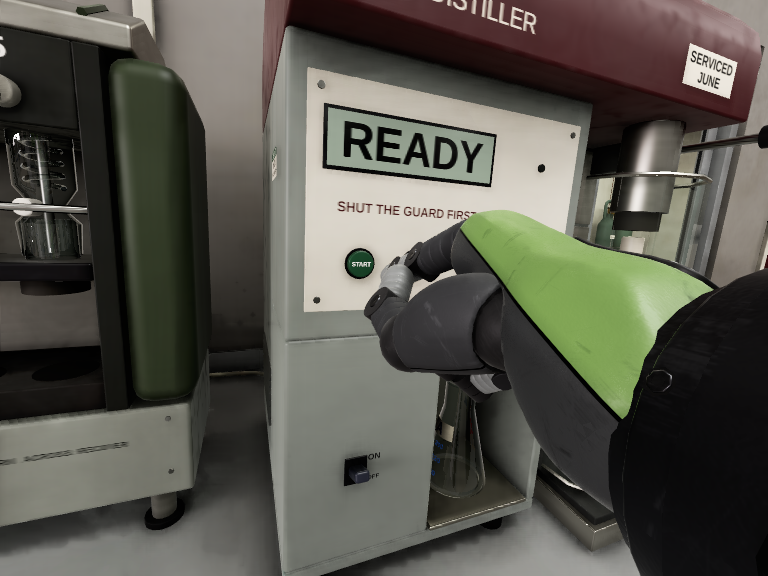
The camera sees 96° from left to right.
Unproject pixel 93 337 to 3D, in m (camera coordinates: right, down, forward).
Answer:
(-0.377, 0.064, 0.448)

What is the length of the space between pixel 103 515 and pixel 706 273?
2111mm

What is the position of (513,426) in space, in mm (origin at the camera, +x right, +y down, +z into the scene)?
(166, 178, 443)

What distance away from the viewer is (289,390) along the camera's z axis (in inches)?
11.28

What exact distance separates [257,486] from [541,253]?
53.4 centimetres

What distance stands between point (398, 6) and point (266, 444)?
596mm

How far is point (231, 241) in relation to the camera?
78.6cm

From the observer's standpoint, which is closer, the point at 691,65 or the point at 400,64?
the point at 400,64

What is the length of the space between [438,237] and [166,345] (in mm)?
337

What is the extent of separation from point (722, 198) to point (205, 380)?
2024 mm

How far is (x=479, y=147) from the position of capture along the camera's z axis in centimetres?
30.5

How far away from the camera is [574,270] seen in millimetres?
70

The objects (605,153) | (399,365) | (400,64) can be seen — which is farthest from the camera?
(605,153)

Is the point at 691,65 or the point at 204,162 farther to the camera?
the point at 204,162

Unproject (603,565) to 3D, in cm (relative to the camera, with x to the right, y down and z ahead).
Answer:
(25.0, 31.7, 39.4)

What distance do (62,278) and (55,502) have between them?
23.3cm

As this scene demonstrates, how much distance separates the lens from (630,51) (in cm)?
29.9

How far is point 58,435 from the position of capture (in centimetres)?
34.5

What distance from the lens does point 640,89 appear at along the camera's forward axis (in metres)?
0.313

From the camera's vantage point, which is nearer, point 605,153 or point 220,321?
point 605,153

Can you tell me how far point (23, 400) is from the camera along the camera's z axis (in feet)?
1.108

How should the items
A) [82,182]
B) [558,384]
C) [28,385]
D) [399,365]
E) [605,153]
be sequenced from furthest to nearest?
[605,153], [82,182], [28,385], [399,365], [558,384]

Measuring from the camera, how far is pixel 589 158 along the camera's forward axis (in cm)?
52.4
